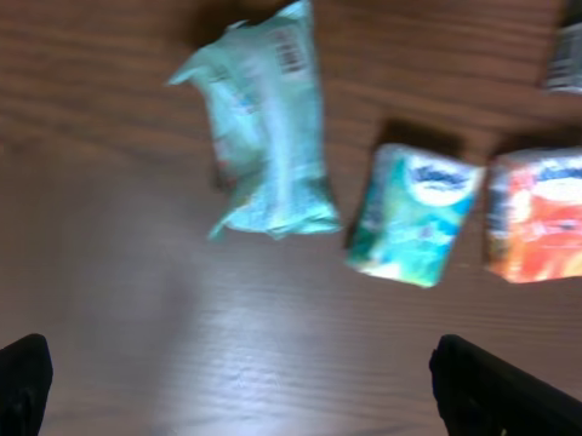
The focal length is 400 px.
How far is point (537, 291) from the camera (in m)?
0.261
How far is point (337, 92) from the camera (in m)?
0.228
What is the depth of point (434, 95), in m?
0.228
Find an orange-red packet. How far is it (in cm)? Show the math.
Location: (553, 187)
Edges: (553, 150), (553, 277)
Apparent size = 277 − 150 = 127 px
Actual size ≈ 7.4 cm
Depth = focal length × actual size / apparent size = 400 × 7.4 / 127 = 23.3 cm
